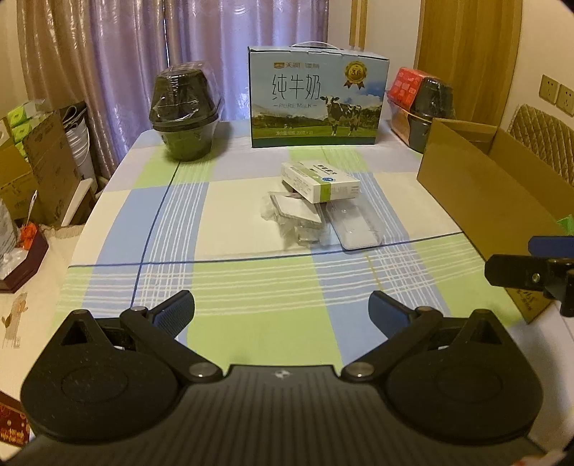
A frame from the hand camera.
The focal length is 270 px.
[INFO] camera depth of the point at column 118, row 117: 120cm
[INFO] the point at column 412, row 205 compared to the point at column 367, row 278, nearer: The point at column 367, row 278
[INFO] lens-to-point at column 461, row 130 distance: 39cm
